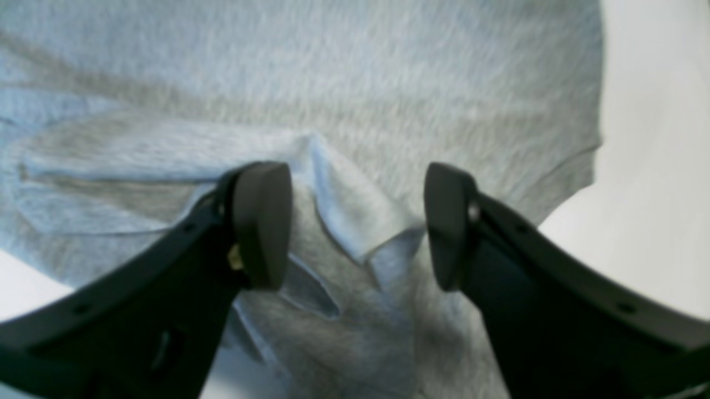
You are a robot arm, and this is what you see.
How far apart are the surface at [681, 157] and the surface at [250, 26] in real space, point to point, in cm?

roughly 33.0cm

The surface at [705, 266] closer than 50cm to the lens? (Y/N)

Y

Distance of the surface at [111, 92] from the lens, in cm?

roughly 16.8cm

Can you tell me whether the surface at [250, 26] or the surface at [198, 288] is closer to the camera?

the surface at [198, 288]

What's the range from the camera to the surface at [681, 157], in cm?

roughly 23.2cm

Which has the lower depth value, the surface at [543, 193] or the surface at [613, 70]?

the surface at [543, 193]

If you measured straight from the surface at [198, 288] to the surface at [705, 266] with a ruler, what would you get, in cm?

roughly 33.7cm

